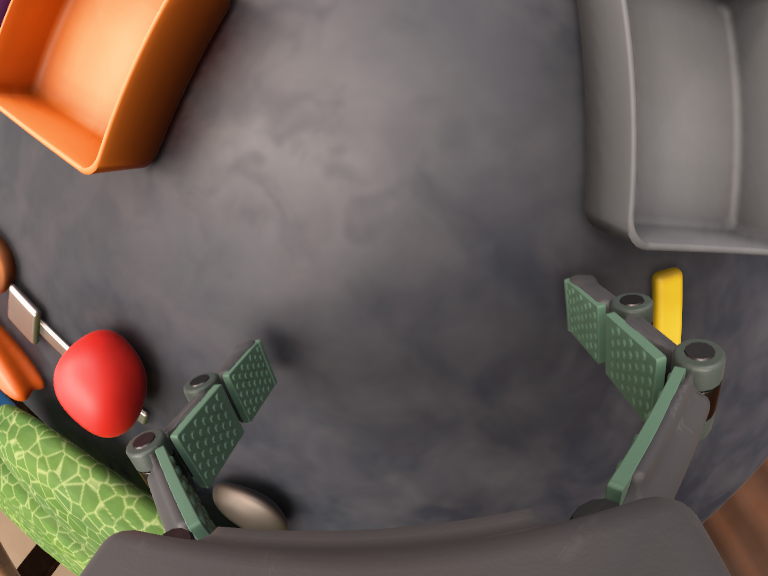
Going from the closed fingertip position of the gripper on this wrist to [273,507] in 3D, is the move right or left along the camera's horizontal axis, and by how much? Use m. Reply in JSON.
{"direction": "left", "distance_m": 0.082}

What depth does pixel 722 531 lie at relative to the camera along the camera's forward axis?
0.275 m

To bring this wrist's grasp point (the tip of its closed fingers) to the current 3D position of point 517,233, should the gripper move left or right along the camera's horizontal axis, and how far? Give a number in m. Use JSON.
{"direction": "right", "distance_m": 0.047}

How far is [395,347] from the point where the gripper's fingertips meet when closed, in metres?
0.022

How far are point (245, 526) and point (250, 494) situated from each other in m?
0.031

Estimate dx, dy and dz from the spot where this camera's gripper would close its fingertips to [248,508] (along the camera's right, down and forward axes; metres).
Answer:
(-0.098, 0.118, 0.041)

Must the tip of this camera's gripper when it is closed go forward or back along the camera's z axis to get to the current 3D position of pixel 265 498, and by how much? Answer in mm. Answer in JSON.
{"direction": "forward", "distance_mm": 48}

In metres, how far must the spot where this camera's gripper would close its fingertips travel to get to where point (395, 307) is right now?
0.019

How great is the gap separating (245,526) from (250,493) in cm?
3.1

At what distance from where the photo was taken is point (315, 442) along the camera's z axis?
21.3cm

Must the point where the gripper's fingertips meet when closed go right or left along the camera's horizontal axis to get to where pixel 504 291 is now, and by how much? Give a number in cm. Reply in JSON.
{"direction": "right", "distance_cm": 4.3}

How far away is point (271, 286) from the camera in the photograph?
18.4 centimetres

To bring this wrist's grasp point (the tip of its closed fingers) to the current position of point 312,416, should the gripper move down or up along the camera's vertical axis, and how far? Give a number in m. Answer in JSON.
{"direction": "down", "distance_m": 0.050}

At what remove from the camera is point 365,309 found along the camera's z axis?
0.183 m

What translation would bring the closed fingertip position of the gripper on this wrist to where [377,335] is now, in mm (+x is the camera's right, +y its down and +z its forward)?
(-15, 2, 18)

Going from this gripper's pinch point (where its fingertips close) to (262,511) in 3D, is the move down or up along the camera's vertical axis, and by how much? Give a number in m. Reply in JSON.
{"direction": "down", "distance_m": 0.120}

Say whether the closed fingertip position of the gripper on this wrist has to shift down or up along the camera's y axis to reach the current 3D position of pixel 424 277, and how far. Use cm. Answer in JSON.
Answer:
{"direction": "up", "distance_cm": 2.6}

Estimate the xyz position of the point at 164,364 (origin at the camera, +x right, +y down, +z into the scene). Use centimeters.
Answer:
(-13.2, 4.6, 20.7)

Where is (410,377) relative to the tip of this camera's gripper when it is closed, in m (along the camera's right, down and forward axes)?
(0.001, 0.024, 0.024)

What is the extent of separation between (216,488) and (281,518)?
0.048 meters
